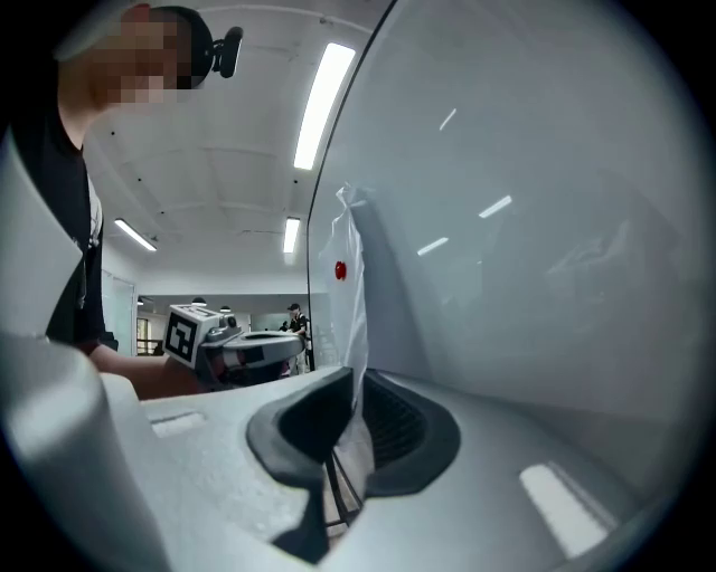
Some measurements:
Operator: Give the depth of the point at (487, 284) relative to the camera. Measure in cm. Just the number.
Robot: 6.3
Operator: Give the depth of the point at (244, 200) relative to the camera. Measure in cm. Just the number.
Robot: 276.4
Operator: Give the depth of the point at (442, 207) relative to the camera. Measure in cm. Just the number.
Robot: 8.5
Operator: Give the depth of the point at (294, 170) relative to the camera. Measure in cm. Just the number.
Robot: 238.2
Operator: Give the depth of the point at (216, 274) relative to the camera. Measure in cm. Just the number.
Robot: 357.2
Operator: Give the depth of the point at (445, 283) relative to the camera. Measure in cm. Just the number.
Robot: 8.6
